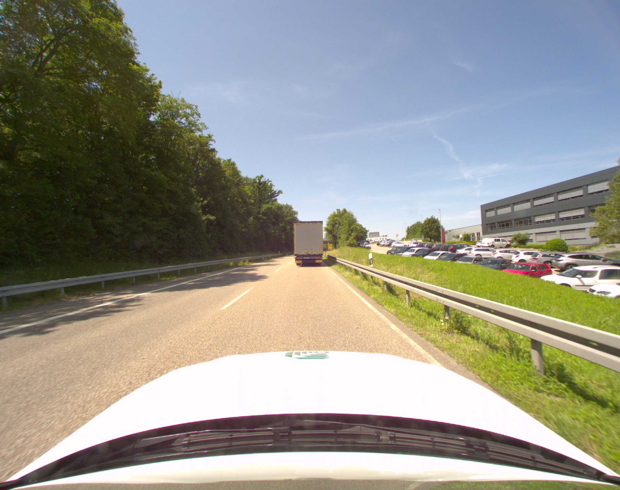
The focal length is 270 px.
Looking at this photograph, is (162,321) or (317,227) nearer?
(162,321)

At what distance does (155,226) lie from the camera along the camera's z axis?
786 inches

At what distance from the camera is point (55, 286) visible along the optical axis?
10.1 meters

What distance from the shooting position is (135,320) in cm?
601

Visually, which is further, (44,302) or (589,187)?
(589,187)

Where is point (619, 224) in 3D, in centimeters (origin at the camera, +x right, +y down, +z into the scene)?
(2200, -145, 1999)

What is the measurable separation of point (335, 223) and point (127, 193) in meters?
60.9

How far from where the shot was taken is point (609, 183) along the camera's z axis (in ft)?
70.1

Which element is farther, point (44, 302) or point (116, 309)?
point (44, 302)

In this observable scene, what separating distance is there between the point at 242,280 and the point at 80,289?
7890 mm

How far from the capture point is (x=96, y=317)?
642cm

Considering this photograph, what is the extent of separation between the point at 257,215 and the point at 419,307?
52.1 metres

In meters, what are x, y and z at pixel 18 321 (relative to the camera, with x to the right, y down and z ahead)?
(-7.02, 1.81, 6.35)

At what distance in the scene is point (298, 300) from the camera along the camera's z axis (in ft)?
26.3

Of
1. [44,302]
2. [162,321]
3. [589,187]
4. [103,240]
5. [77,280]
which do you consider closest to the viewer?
[162,321]

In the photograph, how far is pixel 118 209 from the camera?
1844cm

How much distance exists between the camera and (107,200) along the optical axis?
681 inches

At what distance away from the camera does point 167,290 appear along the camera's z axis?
10.9 m

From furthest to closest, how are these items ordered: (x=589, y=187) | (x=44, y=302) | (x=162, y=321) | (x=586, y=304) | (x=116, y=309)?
1. (x=589, y=187)
2. (x=44, y=302)
3. (x=586, y=304)
4. (x=116, y=309)
5. (x=162, y=321)

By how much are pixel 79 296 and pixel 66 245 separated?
19.2 feet

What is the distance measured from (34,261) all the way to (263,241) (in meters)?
49.2

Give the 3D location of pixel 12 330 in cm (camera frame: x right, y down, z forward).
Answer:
(-615, 174, 544)

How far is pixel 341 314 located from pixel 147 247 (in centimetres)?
2046
